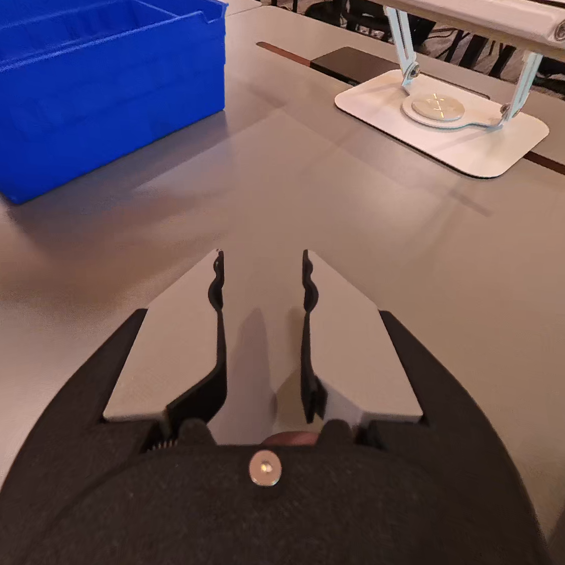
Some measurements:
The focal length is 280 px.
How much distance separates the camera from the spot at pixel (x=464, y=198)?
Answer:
11.3 inches
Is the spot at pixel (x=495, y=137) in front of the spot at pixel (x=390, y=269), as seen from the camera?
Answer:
no
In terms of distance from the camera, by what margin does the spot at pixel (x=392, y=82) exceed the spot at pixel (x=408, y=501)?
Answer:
14.2 inches
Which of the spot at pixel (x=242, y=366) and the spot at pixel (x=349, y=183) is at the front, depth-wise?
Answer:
the spot at pixel (x=242, y=366)
